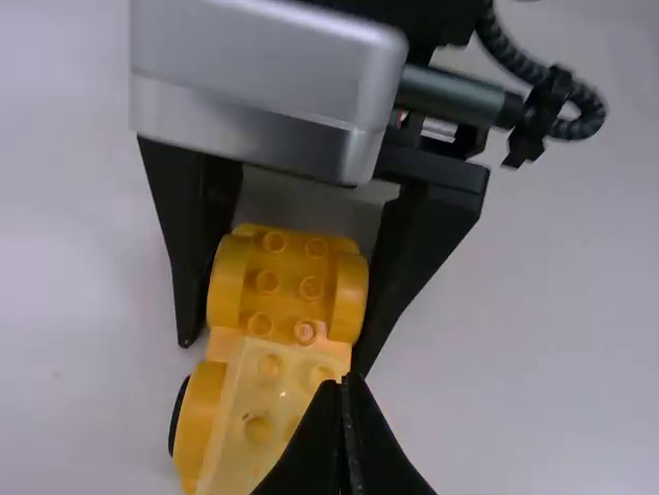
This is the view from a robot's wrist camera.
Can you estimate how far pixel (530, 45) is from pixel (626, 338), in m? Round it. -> Best guess: 0.19 meters.
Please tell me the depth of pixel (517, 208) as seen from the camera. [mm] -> Looks like 209 millimeters.
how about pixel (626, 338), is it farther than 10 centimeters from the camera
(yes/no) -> Yes
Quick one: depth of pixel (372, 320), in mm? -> About 144 millimeters.
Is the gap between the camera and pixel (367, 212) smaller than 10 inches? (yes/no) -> Yes
